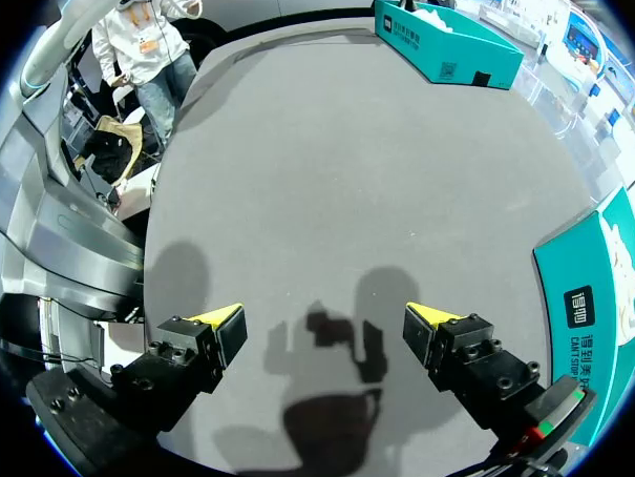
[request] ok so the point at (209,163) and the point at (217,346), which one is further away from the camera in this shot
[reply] The point at (209,163)
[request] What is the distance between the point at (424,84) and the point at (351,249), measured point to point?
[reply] 40.7 centimetres
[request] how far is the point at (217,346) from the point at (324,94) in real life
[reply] 44.3 centimetres
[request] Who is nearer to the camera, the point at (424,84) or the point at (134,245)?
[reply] The point at (424,84)
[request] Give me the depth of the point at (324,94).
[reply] 37.1 centimetres
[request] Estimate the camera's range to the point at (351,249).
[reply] 26.3 centimetres
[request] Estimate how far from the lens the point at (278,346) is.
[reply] 23.5 centimetres
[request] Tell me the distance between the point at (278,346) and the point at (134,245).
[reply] 62.2 centimetres
